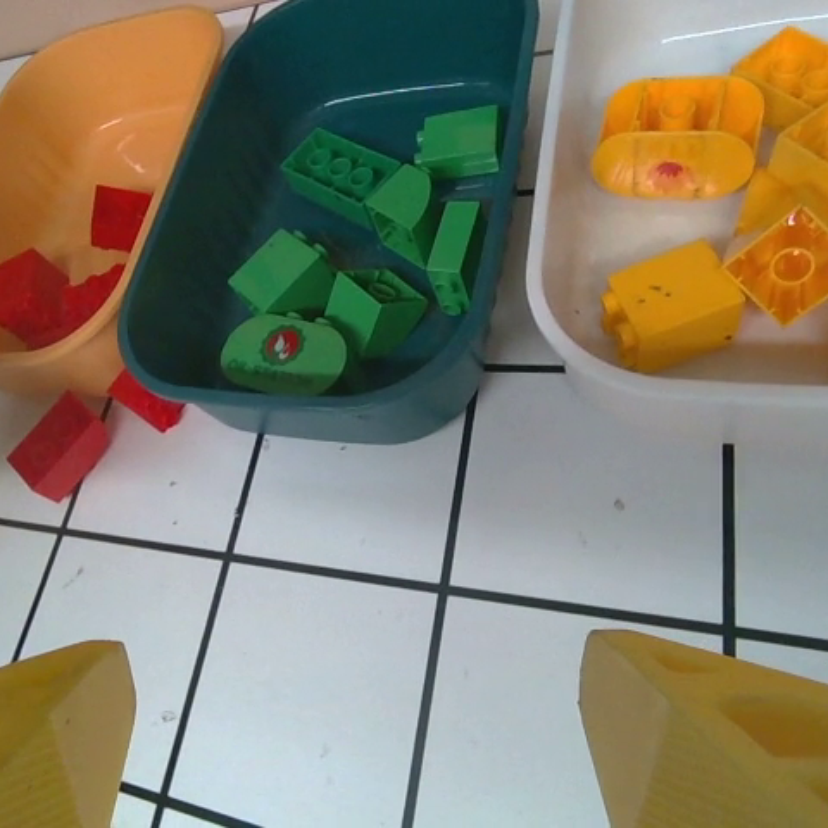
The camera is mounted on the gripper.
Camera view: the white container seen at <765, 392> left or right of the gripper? right
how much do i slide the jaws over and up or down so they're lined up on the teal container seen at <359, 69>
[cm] right: 0.9, up: 7.9
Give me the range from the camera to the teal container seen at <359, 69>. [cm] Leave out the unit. 38.4
